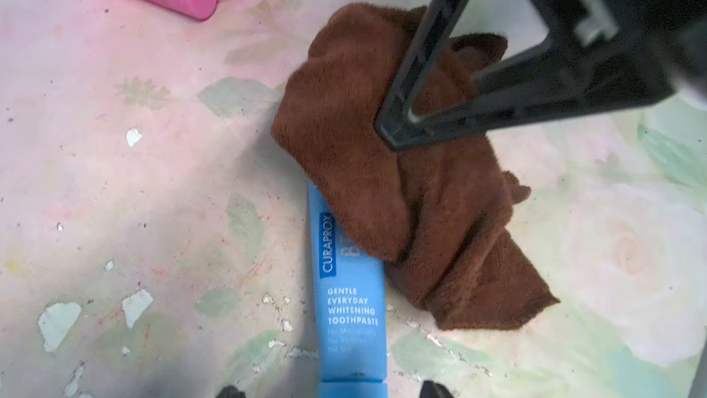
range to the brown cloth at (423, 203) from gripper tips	72 millimetres
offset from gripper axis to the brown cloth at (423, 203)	right by 37 millimetres / up by 27 millimetres
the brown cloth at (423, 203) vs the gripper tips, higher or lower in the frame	higher
